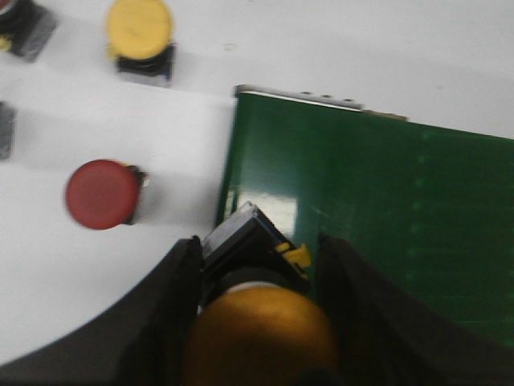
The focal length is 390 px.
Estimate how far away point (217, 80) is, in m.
0.309
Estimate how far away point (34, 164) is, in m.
0.283
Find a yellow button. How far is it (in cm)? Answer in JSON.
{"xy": [140, 24], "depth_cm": 22.8}
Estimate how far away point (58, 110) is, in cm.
28.8
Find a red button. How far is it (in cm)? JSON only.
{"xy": [102, 189], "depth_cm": 21.8}
